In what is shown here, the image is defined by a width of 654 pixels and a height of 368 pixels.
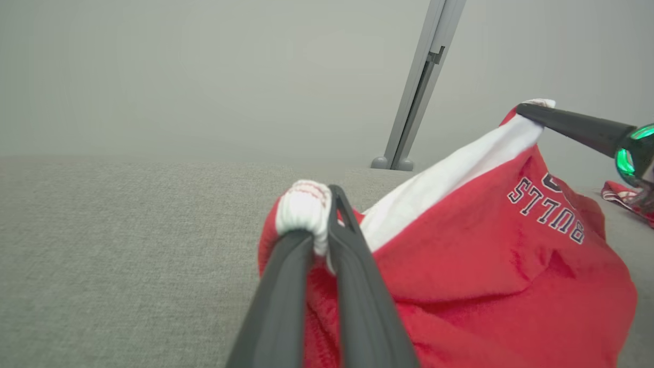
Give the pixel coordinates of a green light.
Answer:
[625, 162]

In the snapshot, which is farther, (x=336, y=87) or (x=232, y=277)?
(x=336, y=87)

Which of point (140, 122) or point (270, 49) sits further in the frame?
point (140, 122)

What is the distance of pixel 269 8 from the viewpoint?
0.458 meters

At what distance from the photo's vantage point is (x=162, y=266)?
0.575ft

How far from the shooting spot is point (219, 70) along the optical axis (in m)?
0.510

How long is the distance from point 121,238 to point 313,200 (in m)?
0.186

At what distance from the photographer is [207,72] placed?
510mm

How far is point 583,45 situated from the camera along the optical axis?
1.773ft

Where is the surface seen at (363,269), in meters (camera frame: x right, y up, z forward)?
(0.009, -0.022, 0.067)

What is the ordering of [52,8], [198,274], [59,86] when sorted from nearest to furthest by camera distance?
1. [198,274]
2. [52,8]
3. [59,86]

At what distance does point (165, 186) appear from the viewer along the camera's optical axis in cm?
25.3

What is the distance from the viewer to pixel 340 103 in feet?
1.880

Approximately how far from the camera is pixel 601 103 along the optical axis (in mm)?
627

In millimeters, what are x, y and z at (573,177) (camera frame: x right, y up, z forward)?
(733, 20, 757)

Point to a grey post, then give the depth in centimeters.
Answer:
(418, 87), 58.6 centimeters

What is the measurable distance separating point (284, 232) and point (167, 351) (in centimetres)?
11.4

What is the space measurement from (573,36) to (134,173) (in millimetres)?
830

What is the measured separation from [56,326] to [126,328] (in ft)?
0.125
